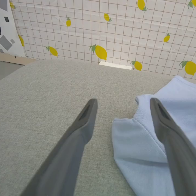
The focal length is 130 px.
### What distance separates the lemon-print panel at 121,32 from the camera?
Seen from the camera, the lemon-print panel at 121,32 lies at a depth of 75.4 cm.

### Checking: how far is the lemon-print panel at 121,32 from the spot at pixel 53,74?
The distance separating the lemon-print panel at 121,32 and the spot at pixel 53,74 is roughly 58.4 cm.

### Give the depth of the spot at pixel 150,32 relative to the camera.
The spot at pixel 150,32 sits 70.7 cm from the camera.

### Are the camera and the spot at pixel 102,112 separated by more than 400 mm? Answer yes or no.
no

